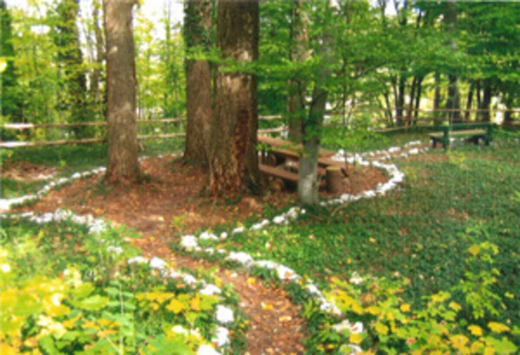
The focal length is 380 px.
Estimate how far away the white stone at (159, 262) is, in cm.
420.3
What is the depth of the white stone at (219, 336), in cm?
307.6
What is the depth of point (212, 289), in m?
3.631
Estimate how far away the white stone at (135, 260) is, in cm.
416.8
